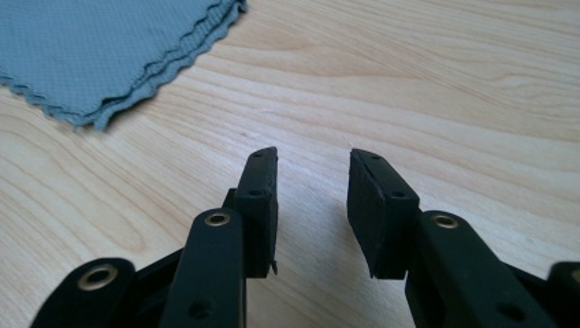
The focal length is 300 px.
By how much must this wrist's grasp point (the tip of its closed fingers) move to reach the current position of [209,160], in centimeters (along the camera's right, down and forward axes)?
(-4.3, -0.8, 1.7)

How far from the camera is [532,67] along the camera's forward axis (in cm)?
15.2

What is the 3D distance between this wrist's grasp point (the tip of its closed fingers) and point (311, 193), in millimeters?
9

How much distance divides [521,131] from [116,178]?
17.9cm

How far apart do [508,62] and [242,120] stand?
0.141 meters

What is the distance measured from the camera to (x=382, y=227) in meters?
0.068

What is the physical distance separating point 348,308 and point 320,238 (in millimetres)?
25

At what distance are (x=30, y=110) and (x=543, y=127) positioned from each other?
244 millimetres

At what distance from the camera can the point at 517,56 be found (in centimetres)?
15.6

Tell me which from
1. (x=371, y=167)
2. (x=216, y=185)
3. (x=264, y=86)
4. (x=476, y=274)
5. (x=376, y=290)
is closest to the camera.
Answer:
(x=476, y=274)

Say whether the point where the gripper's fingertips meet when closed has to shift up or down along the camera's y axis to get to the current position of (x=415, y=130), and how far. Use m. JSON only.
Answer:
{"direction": "up", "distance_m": 0.022}

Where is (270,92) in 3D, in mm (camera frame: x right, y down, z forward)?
(-10, -36, 148)

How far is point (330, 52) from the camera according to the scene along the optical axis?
0.162 metres

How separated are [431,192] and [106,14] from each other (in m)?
0.211

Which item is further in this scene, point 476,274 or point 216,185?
point 216,185

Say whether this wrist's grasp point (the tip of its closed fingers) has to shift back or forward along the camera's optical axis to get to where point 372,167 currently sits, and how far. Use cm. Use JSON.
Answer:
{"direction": "back", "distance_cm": 3.3}

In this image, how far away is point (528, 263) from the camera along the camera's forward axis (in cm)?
10.4

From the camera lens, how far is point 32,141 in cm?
13.7

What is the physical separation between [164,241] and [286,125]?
0.070 meters

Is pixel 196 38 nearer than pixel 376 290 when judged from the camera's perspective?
No

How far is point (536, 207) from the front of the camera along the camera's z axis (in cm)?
11.4

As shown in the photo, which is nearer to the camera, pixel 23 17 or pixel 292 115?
pixel 292 115

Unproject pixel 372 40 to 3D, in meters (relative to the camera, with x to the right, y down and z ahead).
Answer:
(0.047, -0.069, 0.166)

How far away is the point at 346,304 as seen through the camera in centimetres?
9.9

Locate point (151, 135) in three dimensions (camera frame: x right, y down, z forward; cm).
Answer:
(-6.4, -1.3, 13.6)

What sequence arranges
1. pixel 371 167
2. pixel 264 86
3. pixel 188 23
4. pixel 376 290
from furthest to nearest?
pixel 188 23 → pixel 264 86 → pixel 376 290 → pixel 371 167

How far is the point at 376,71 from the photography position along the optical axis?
153mm
